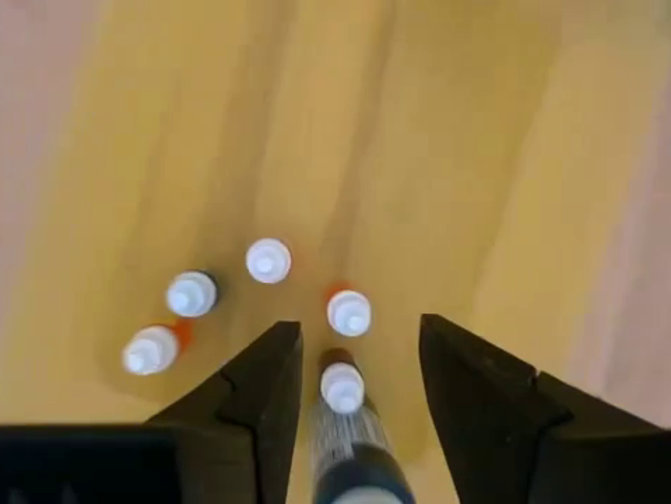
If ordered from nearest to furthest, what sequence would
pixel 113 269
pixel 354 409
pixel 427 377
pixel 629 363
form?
pixel 427 377, pixel 354 409, pixel 113 269, pixel 629 363

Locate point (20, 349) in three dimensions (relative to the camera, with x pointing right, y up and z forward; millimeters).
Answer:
(-144, -44, 199)

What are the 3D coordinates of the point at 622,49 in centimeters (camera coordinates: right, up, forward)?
(13.5, 9.5, 21.7)

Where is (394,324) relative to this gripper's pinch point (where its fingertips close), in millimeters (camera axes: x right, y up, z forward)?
(21, -15, 104)

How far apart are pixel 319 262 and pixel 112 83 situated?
0.401 ft

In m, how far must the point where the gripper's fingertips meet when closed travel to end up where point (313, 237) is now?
0.10

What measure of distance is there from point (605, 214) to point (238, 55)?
18.8 centimetres

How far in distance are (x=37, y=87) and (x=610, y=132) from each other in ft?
0.87

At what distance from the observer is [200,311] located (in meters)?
0.16

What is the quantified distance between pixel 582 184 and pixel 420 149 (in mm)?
80

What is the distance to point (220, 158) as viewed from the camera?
0.665ft

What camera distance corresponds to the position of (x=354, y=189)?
0.21m

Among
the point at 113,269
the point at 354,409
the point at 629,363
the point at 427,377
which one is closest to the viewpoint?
the point at 427,377

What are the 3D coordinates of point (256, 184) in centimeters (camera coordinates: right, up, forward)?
(-3.6, 3.1, 20.4)

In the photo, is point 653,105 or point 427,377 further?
point 653,105

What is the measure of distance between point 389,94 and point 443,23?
0.135 feet

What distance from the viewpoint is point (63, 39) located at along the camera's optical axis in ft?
0.64

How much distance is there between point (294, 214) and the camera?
0.21 meters

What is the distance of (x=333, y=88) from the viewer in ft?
0.67

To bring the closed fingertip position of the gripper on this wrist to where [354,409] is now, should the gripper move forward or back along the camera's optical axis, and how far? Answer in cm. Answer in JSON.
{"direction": "forward", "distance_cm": 6.0}

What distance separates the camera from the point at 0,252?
19.6 centimetres

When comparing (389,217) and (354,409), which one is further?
(389,217)

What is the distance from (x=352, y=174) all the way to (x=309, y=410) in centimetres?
11.2

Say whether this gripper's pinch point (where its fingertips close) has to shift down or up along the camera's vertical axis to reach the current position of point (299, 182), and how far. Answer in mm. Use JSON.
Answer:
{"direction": "up", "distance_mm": 50}

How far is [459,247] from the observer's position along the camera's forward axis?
21.4 cm

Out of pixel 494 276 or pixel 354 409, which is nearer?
pixel 354 409

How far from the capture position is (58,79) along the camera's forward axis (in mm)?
195
